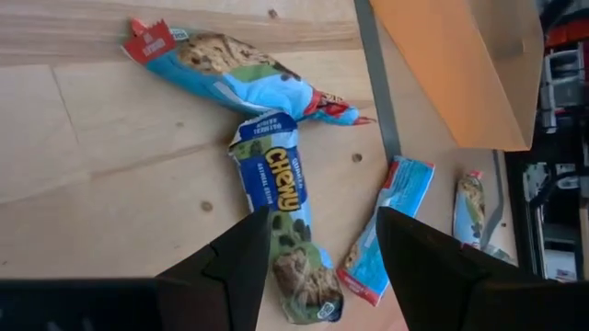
Query: Is the green-and-blue Chewy bar at pixel 280,199 at less than 20cm from the camera? (Y/N)
Result: Y
Query: Depth to the blue-and-red bar at pixel 241,78, please. Tell me briefly.
Result: That's 13.9cm.
Query: Which is nearer to us in this shot, the spot at pixel 425,257 or the spot at pixel 346,267? Tell me briefly.
Result: The closer one is the spot at pixel 425,257.
Query: Guess how far the spot at pixel 482,111 is from the lens. Tell me briefly.
Result: It's roughly 29.6cm from the lens.
Query: Looking at this photo, is the spot at pixel 44,194 or the spot at pixel 384,166 farther from where the picture was taken? Tell me briefly.
Result: The spot at pixel 384,166 is further.
